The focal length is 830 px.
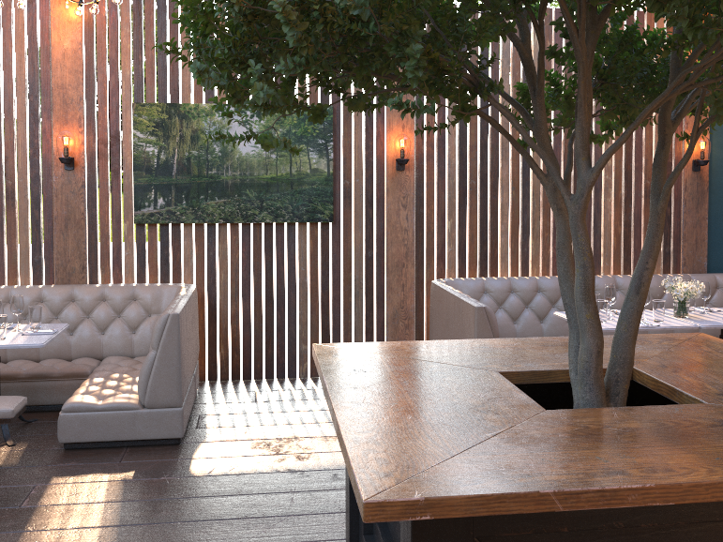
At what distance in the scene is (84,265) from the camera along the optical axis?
22.7 ft

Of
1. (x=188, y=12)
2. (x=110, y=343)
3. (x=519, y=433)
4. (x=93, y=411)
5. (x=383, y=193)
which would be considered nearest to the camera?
(x=519, y=433)

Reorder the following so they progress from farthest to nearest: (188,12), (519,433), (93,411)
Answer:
(93,411) → (188,12) → (519,433)

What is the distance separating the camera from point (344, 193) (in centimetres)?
712

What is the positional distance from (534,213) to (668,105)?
15.1 ft

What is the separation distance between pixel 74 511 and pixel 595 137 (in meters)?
3.18

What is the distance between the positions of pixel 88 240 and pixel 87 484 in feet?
8.84

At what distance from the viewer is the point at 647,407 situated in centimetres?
251

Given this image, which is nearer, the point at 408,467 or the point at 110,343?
the point at 408,467

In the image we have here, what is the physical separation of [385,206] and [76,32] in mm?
2923

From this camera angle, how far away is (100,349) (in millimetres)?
6700

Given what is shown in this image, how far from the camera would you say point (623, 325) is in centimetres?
274

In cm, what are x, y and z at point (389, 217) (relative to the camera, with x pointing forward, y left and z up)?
(718, -25, 47)

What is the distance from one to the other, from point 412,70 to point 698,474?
130cm

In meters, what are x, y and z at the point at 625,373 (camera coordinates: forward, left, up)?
(2.74, -0.87, -0.34)

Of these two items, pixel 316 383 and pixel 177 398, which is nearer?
pixel 177 398

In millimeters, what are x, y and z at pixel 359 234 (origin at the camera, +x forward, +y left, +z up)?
(7177, 15, 314)

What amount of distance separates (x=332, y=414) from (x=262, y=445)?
2978 mm

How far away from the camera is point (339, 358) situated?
3.24m

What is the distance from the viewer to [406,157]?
22.9ft

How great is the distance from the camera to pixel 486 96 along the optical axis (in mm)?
2539

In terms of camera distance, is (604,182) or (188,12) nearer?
(188,12)

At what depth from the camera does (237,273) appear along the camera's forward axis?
7083 millimetres
